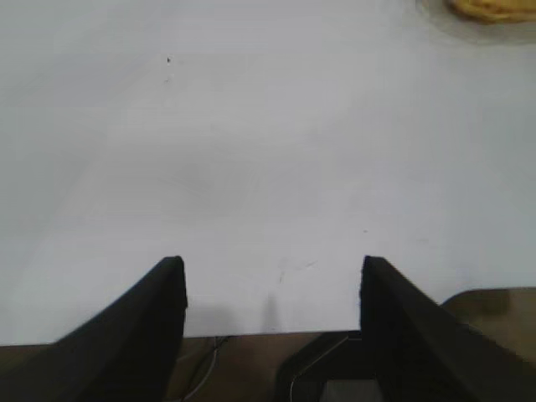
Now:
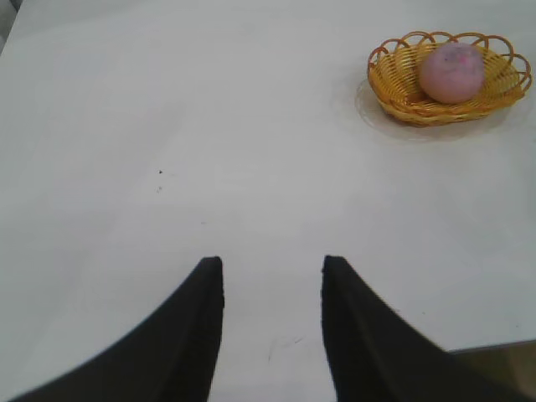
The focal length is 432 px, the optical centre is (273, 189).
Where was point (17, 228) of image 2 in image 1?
[8, 112]
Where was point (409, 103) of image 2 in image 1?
out of view
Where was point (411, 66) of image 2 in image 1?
out of view
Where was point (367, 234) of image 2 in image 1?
[400, 155]
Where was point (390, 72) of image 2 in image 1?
out of view
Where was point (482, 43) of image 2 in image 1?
out of view
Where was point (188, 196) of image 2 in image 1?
[201, 91]
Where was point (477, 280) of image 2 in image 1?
[514, 217]
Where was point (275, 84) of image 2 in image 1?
out of view
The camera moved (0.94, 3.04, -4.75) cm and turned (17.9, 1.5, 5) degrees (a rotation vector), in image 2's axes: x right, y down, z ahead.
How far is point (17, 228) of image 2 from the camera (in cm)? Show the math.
In image 1: (8, 112)
Lens distortion: small
Without the rotation = (8, 112) rotated by (-17.9, -1.5, -5) degrees = (-8, 272)
Shift in y = 272 - 228 = 44 px
Pixels from centre = 272 - 189 = 83 px
Depth = (focal length * move down - pixels from centre * move ahead) / shift = (432 * 3.04 - 83 * (-4.75)) / 44 = (1313.28 - (-394.25)) / 44 = 1707.53 / 44 = 38.8 cm
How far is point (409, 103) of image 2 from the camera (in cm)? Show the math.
In image 1: out of view, so can't triangulate
Depth by eye: about 45.7 cm
